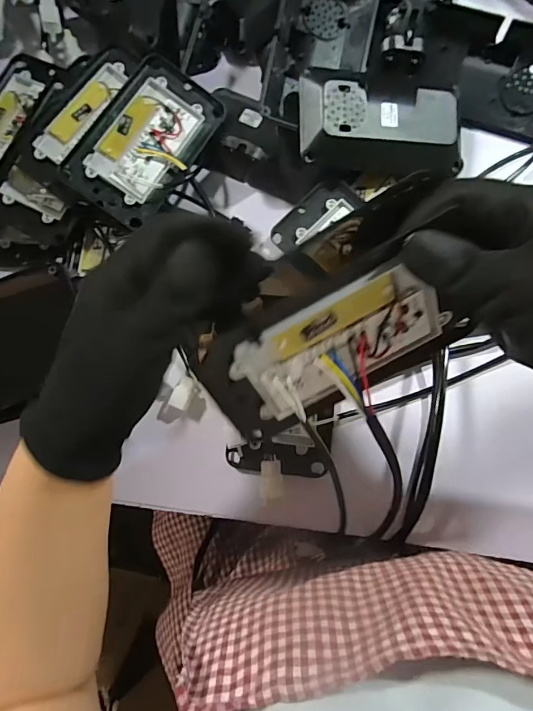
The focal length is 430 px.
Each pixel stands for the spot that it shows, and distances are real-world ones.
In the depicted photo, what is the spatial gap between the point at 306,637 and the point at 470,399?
24.4 cm

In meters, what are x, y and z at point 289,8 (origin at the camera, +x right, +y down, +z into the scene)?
(0.020, -0.320, 0.409)

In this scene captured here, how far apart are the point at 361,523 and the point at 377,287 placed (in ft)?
0.716

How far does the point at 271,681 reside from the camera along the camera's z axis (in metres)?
0.206

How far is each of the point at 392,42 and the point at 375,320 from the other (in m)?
0.279

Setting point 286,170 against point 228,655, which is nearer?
point 228,655

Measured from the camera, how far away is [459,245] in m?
0.204

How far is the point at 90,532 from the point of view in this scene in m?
0.247

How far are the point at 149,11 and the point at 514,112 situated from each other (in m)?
0.375

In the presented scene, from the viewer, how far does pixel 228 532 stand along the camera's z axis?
1.614 feet

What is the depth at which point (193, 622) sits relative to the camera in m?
0.277

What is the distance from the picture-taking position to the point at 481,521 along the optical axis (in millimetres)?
358

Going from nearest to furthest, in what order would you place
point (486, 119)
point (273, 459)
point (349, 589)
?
1. point (349, 589)
2. point (273, 459)
3. point (486, 119)

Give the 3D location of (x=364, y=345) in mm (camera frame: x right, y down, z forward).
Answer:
(53, -5, 238)

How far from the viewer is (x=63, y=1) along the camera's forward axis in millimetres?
445

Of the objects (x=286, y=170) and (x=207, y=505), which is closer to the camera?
(x=207, y=505)

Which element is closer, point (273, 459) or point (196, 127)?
point (273, 459)

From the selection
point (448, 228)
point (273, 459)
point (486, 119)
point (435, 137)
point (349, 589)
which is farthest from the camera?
point (486, 119)

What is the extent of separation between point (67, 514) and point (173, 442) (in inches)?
6.07

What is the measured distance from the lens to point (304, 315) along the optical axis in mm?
218

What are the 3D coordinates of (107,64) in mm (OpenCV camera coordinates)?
(-152, -276, 412)

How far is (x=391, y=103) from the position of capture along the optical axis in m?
0.392

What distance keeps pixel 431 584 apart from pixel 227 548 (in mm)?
282
